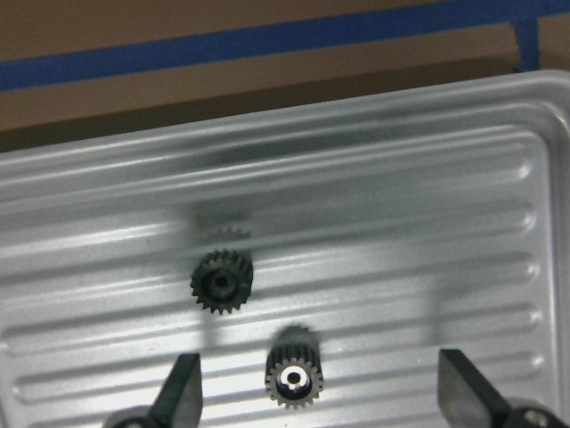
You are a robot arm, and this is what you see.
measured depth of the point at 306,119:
14.3 cm.
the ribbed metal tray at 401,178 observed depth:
14.9 cm.
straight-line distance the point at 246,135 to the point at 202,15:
4.4 cm.
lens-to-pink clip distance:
No pink clip in view.
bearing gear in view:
Yes.
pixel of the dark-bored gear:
221,281
